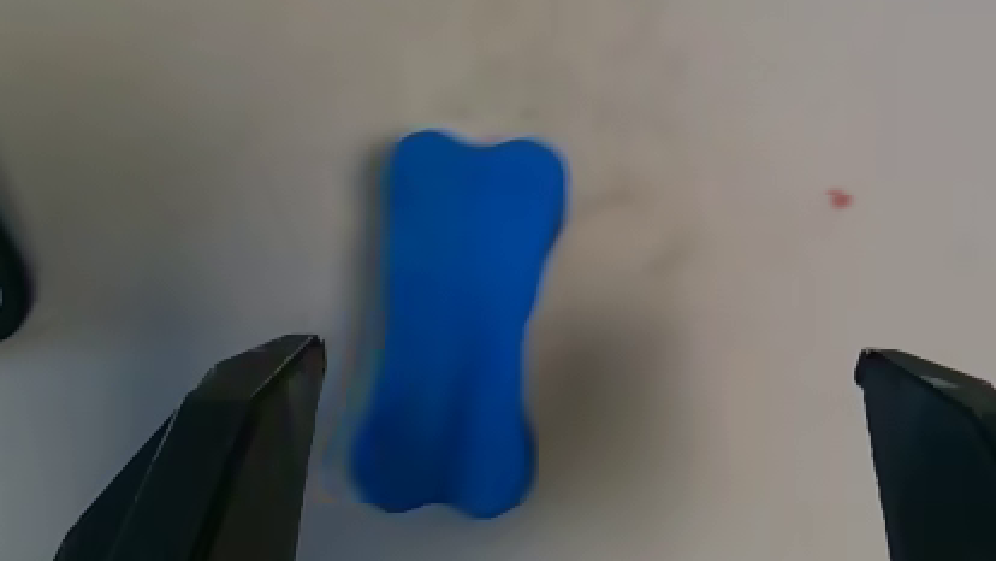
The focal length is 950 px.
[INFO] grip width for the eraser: 3.2 cm
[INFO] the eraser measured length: 6.3 cm
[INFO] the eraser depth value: 16.4 cm
